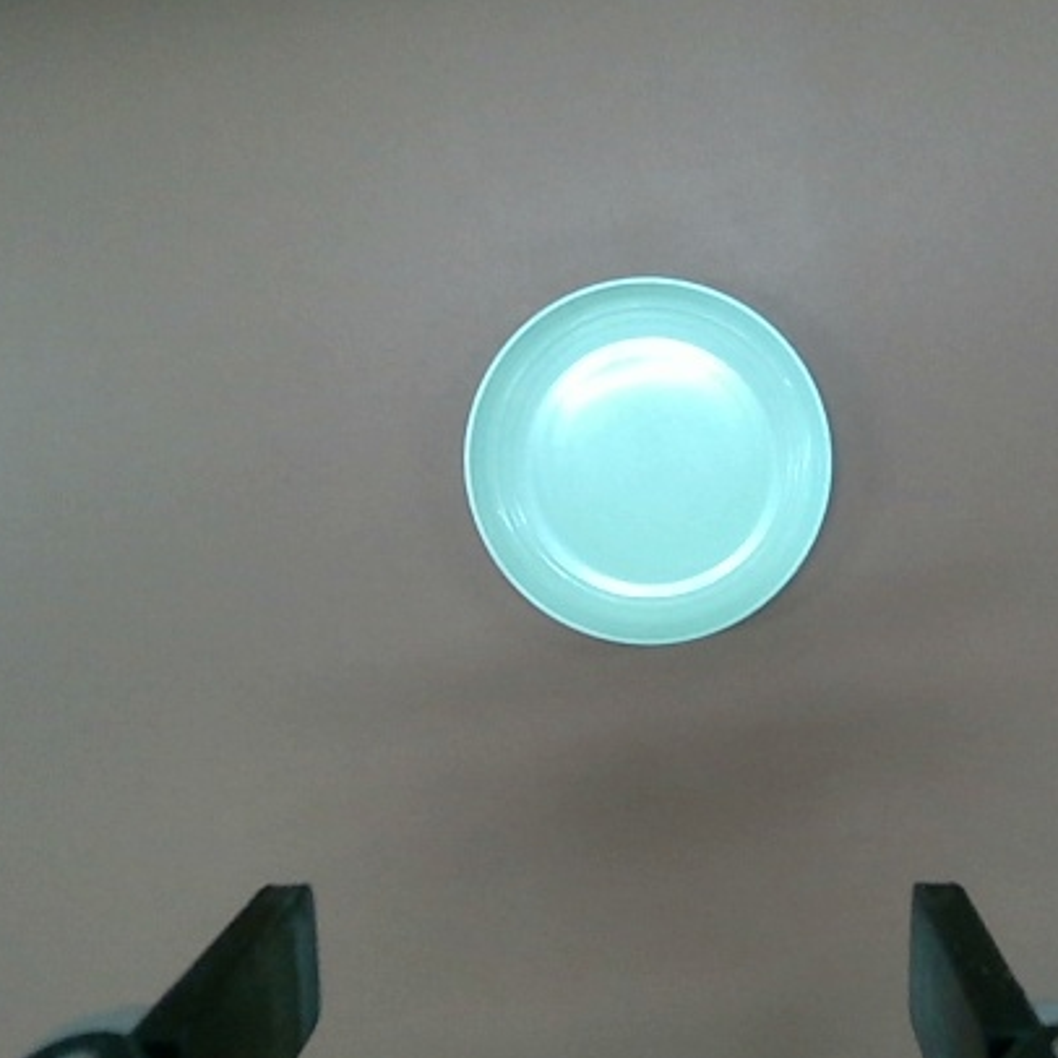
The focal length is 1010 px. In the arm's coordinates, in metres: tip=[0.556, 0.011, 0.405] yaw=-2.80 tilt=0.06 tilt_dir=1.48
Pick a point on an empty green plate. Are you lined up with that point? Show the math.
Empty green plate: pixel (650, 459)
Spot straight below the gripper: (679, 536)
Error right in the picture ≈ -0.016 m
Error up in the picture ≈ 0.043 m
Picture right, in the arm's axes = (cos(yaw), sin(yaw)) = (cos(-2.80), sin(-2.80)) = (-0.942, -0.335)
Picture up, in the arm's axes = (-sin(yaw), cos(yaw)) = (0.335, -0.942)
Move = error right × picture right + error up × picture up = -0.016 × (-0.942, -0.335) + 0.043 × (0.335, -0.942) = (0.029, -0.035) m
Target = tip + move = (0.556, 0.011) + (0.029, -0.035) = (0.585, -0.024) m
Length of the move = √(0.029² + (-0.035)²) = 0.045 m
Lined up (within 0.02 m)? 0.045 ≥ 0.02, so no
